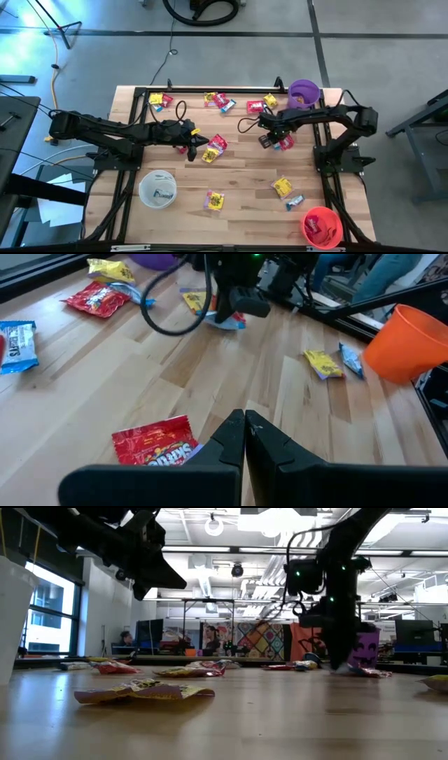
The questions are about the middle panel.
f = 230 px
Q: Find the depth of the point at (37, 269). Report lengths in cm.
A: I'd say 34.8 centimetres.
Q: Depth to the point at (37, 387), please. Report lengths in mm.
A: Approximately 248 millimetres.
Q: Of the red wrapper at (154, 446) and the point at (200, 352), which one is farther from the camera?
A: The point at (200, 352), by depth.
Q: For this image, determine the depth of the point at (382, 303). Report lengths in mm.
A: It's roughly 511 millimetres from the lens.
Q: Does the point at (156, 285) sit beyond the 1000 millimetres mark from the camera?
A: no
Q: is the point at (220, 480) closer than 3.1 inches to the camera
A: yes
